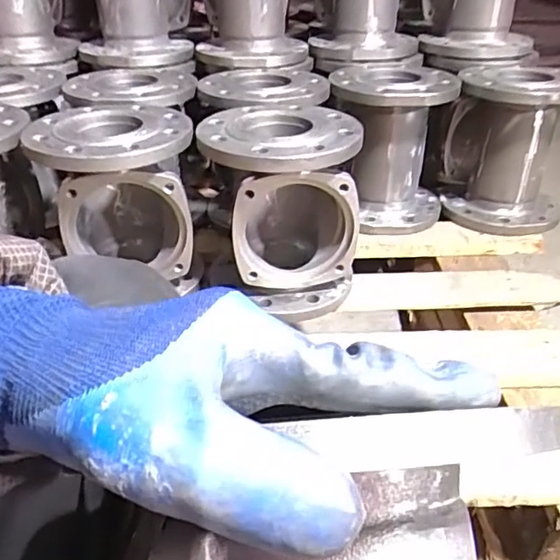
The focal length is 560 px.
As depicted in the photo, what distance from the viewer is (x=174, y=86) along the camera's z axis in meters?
0.813

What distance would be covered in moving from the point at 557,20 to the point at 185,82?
1879 mm

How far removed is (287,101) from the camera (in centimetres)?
75.0

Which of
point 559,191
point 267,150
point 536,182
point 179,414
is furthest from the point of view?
point 559,191

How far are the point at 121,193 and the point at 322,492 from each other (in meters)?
0.680

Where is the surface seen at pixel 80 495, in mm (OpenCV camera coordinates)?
(-89, 96, 252)

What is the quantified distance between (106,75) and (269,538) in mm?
857

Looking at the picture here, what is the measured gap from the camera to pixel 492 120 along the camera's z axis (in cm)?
84.6

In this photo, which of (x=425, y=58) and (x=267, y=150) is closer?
(x=267, y=150)

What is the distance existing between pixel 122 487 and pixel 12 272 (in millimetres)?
104

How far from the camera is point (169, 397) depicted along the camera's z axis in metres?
0.160

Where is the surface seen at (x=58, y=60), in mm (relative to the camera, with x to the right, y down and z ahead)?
(-364, -360, 926)

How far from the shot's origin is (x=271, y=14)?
889mm

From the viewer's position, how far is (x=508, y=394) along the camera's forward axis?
0.619 meters

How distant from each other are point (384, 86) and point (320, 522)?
0.734 metres

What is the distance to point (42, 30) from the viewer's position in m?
0.926

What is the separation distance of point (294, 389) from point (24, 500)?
5.31 inches

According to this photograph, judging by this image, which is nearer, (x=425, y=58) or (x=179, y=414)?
(x=179, y=414)

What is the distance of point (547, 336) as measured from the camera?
667 mm

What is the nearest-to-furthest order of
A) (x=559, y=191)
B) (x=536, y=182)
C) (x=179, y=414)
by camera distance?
(x=179, y=414) → (x=536, y=182) → (x=559, y=191)

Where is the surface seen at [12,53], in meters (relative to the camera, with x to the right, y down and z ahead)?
(-0.427, -0.361, 0.899)

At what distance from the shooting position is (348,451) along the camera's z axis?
0.159 m
